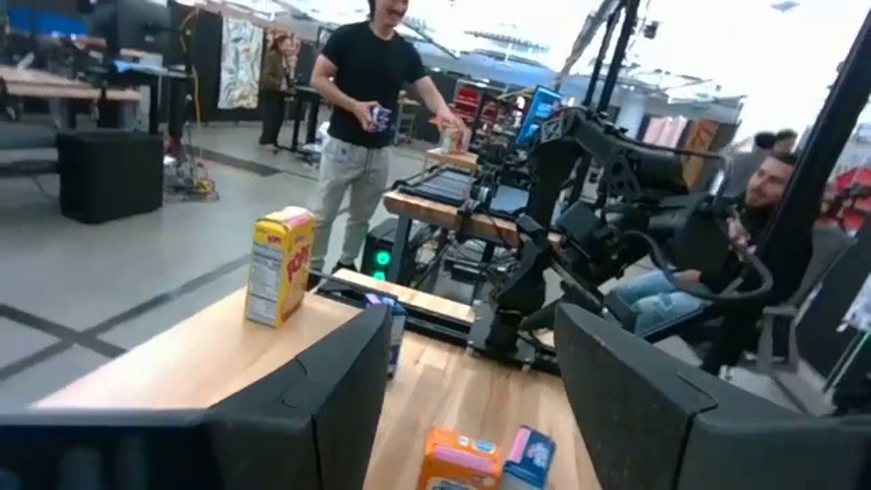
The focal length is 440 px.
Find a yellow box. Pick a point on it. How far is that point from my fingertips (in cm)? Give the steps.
Where the fingertips would meet: at (479, 326), depth ~ 11.0 cm
Yellow box: at (279, 266), depth ~ 47.8 cm
Ahead = object depth - fingertip depth = 47.8 - 11.0 = 36.8 cm
Right of the fingertips ~ -18.3 cm
Down from the fingertips ~ 0.0 cm
Distance = sqrt(ahead**2 + right**2 + down**2) = sqrt(36.8**2 + (-18.3)**2 + 0.0**2) = 41.1 cm
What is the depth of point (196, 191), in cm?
390.3
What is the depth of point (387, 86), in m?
2.099
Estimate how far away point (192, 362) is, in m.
0.421
